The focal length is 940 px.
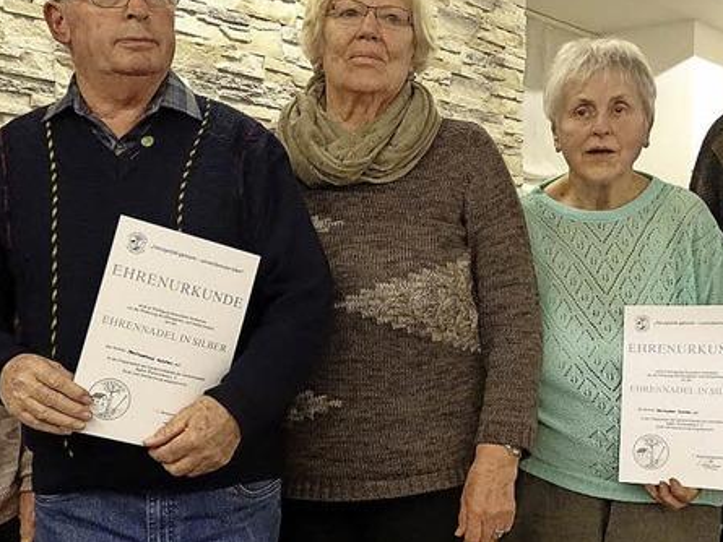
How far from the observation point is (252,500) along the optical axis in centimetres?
122

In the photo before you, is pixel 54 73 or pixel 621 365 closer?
pixel 621 365

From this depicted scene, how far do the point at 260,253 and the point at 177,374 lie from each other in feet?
0.62

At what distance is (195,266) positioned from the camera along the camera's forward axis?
44.3 inches

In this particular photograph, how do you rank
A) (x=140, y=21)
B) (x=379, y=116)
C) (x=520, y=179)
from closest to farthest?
(x=140, y=21), (x=379, y=116), (x=520, y=179)

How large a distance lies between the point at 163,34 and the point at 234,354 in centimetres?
43

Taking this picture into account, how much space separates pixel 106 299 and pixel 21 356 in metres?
0.13

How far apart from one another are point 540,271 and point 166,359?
2.16 feet

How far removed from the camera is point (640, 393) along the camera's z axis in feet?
4.60

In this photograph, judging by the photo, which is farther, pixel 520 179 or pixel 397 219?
pixel 520 179

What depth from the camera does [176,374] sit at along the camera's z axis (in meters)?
1.13

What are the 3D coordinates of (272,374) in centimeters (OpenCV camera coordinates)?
(-11, 12, 114)

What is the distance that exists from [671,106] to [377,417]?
4813mm

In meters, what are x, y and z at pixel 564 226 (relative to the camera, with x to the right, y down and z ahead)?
(0.33, -0.07, 1.52)

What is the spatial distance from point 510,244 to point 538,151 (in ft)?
13.0

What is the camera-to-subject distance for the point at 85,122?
4.03 feet

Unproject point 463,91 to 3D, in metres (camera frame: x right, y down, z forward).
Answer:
(0.39, -0.69, 3.62)

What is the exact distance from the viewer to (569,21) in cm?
546

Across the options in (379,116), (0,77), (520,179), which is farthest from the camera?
(520,179)

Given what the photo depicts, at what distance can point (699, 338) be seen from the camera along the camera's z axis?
54.6 inches

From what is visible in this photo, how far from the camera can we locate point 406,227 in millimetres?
1372

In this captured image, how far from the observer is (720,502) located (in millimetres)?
1453

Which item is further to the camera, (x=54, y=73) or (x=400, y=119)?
(x=54, y=73)
